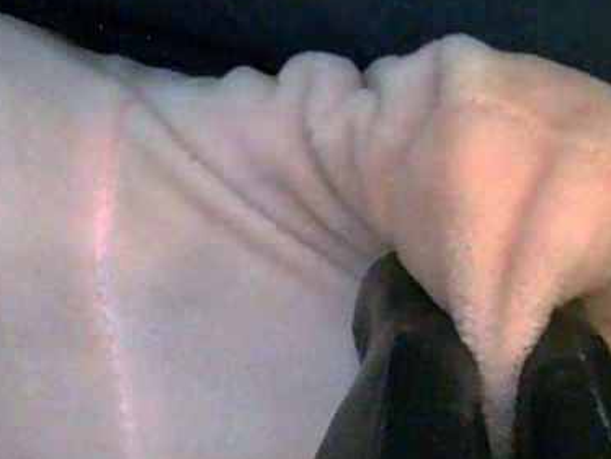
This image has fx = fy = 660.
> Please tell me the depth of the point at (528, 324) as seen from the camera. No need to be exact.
7 cm
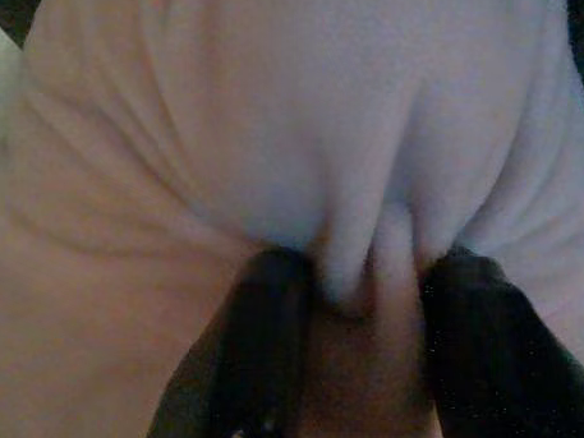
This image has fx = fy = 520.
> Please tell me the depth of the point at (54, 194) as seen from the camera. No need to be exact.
12 cm
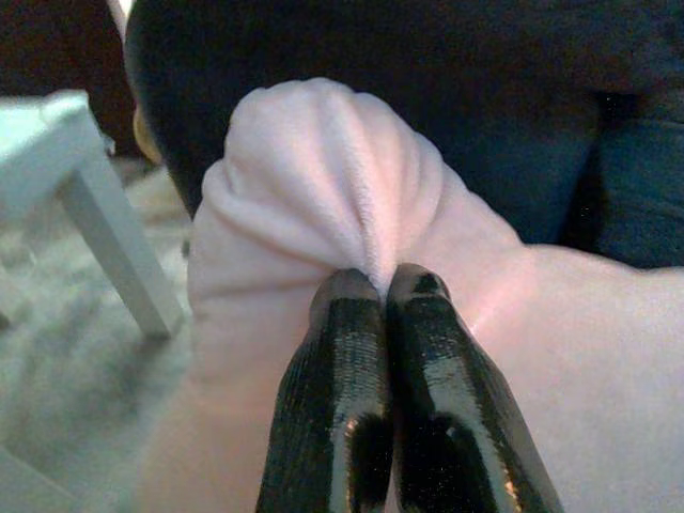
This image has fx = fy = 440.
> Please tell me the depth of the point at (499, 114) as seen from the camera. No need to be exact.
19 cm
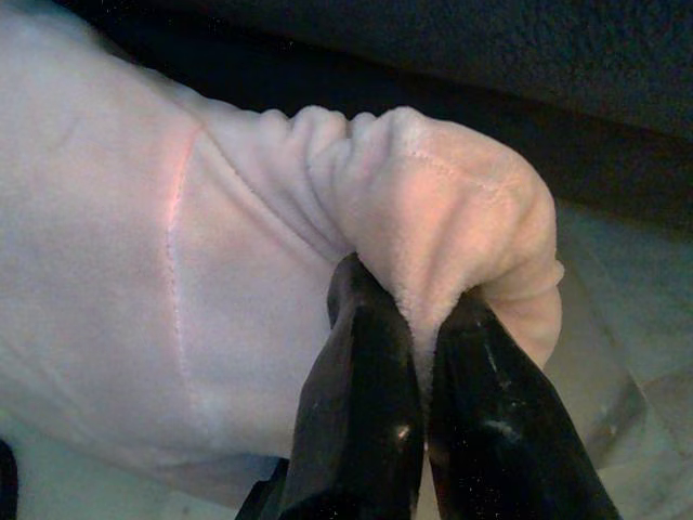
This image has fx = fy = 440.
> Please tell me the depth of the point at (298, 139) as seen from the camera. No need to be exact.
11 cm
